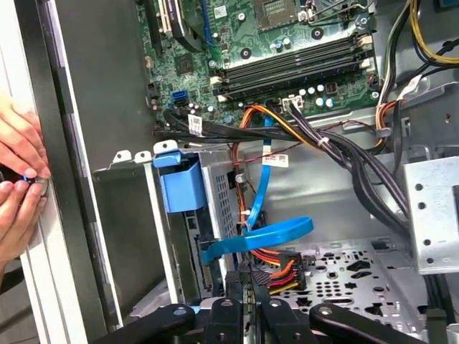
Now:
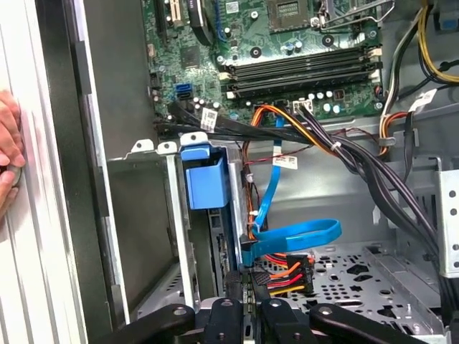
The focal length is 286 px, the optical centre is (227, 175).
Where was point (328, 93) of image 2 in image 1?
[320, 87]
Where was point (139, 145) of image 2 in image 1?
[119, 156]
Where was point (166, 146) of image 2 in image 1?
[142, 155]
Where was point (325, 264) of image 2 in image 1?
[327, 261]
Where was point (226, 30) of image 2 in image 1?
[215, 35]
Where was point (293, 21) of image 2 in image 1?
[280, 18]
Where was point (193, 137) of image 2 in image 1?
[164, 145]
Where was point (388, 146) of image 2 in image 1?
[384, 137]
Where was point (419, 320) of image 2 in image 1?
[403, 318]
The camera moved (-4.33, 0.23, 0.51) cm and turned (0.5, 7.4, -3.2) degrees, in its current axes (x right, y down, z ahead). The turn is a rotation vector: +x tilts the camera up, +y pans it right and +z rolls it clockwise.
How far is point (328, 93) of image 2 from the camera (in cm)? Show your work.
Match in image 1: (320, 87)
Lens distortion: small
With the camera's turn undone = (320, 87) rotated by (-0.5, -7.4, 3.2) degrees = (285, 97)
Disparity in x = 285 − 328 = -43 px
Pixels from centre = 285 − 227 = 58 px
Depth = (focal length × move right − pixels from centre × move ahead) / disparity = (286 × (-4.33) − 58 × 0.51) / (-43) = (-1238.38 − 29.58) / (-43) = -1267.96 / (-43) = 29.5 cm
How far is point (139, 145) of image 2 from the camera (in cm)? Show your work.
Match in image 1: (119, 156)
Lens distortion: small
With the camera's turn undone = (119, 156) rotated by (-0.5, -7.4, 3.2) degrees = (76, 150)
Disparity in x = 76 − 139 = -63 px
Pixels from centre = 76 − 227 = -151 px
Depth = (focal length × move right − pixels from centre × move ahead) / disparity = (286 × (-4.33) − (-151) × 0.51) / (-63) = (-1238.38 − (-77.01)) / (-63) = -1161.37 / (-63) = 18.4 cm
